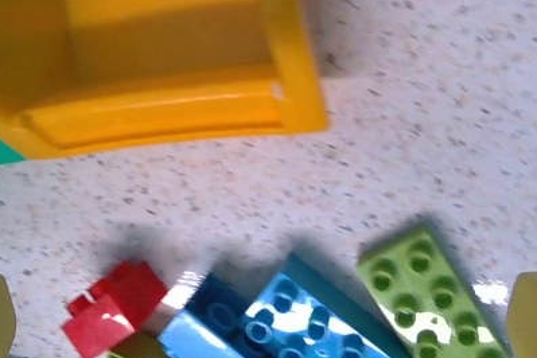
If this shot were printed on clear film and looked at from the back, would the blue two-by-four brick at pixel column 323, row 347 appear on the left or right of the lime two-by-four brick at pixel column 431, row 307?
right
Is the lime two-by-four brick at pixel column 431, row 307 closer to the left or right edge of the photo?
right
